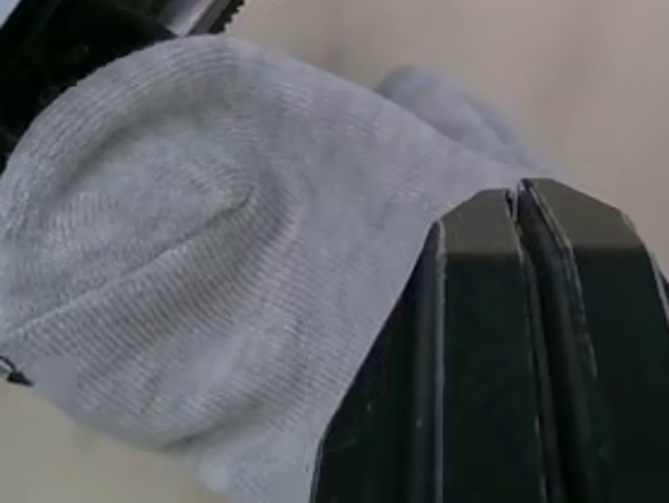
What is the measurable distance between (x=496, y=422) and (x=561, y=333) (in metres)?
0.010

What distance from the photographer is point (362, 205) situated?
16.0 centimetres

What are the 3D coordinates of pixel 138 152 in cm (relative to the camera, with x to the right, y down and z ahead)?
(-2.9, -1.5, 14.6)

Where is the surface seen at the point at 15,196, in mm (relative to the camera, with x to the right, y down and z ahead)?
(-44, -8, 139)

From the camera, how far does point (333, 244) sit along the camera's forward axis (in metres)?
0.161

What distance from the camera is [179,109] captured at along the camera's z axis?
0.482ft

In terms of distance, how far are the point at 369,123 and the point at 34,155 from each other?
0.171ft

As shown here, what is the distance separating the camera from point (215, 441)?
0.165 metres

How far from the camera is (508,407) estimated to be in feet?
0.207

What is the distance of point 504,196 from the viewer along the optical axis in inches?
3.67

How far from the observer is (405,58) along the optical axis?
10.19 inches

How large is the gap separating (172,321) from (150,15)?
0.219 feet

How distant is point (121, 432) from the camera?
15.8cm

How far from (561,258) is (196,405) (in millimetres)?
94

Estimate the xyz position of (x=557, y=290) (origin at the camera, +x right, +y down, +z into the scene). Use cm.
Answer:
(1.7, 0.3, 7.3)

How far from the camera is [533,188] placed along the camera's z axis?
8.9cm
